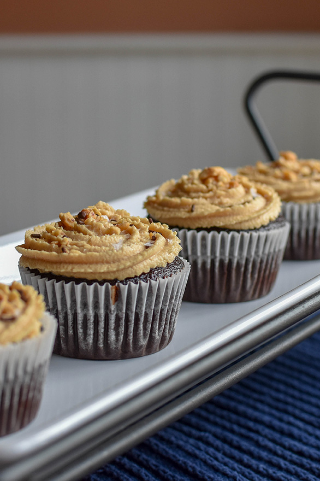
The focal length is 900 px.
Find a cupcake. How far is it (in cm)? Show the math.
Position in the image: (106, 282)
Endpoints: (31, 229), (173, 328)
Size in the image = sqrt((173 - 31)**2 + (328 - 229)**2) = 173 px
True size ~ 7.1 cm
Depth = focal length * true size / size in the image = 900 * 7.1 / 173 = 36.9 cm
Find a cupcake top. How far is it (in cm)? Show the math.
Position in the image: (99, 245)
Endpoints: (17, 247), (178, 242)
Size in the image = sqrt((178 - 17)**2 + (247 - 242)**2) = 161 px
True size ~ 6.6 cm
Depth = focal length * true size / size in the image = 900 * 6.6 / 161 = 36.9 cm
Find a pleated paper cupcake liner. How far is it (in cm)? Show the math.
Position in the image: (112, 315)
Endpoints: (47, 307), (176, 315)
Size in the image = sqrt((176 - 47)**2 + (315 - 307)**2) = 129 px
True size ~ 5.3 cm
Depth = focal length * true size / size in the image = 900 * 5.3 / 129 = 37.0 cm
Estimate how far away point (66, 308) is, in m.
0.370
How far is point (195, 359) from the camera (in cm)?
31.5
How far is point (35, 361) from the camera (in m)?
0.305
